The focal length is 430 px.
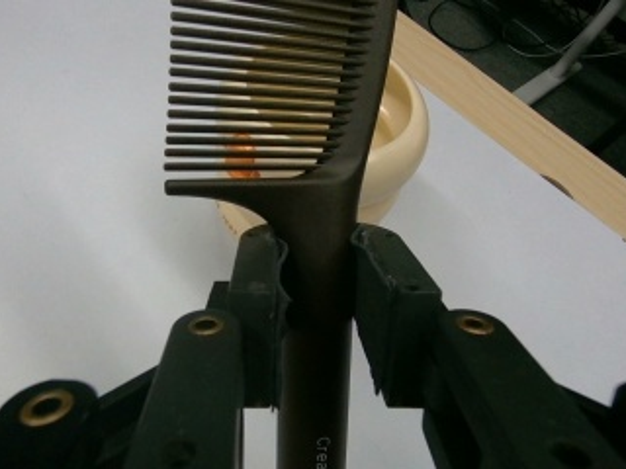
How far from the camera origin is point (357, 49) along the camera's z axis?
0.096m

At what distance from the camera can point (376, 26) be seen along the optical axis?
97 millimetres

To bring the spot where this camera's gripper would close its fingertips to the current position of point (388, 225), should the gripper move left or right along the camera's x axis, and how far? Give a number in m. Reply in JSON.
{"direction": "right", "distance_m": 0.049}

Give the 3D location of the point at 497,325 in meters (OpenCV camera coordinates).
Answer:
(0.030, 0.015, 0.073)

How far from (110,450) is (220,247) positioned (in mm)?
196

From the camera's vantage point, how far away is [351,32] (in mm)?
96

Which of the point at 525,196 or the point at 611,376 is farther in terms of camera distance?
the point at 525,196

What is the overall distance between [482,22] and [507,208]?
1.638m

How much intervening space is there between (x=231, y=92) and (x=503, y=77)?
165.5cm

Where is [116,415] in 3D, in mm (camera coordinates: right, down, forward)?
(-30, 28, 63)

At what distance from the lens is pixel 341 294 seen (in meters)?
0.099

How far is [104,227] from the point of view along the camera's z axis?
0.799 ft

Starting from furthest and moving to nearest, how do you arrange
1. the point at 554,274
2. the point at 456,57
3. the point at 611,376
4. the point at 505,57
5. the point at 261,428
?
the point at 505,57 → the point at 456,57 → the point at 554,274 → the point at 611,376 → the point at 261,428

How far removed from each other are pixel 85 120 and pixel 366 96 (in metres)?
0.252

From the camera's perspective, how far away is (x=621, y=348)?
27.2 cm

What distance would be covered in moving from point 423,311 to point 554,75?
1731mm

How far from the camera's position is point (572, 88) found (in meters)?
1.547

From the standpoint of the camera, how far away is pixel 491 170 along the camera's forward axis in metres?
0.327

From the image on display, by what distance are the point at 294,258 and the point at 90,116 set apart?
0.253 meters

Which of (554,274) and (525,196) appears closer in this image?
(554,274)

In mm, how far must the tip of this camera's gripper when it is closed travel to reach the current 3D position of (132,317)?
151

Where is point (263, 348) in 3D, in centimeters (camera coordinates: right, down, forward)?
(-0.9, 2.0, 7.5)

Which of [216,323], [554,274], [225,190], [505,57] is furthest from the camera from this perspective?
[505,57]

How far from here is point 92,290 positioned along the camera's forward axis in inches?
8.82

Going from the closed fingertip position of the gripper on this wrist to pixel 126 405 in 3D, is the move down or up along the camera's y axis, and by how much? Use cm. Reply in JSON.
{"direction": "down", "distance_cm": 2.0}

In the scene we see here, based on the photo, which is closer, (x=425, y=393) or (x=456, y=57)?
(x=425, y=393)

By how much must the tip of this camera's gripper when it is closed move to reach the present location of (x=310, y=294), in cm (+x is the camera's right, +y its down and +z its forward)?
(-0.1, 0.7, -1.5)
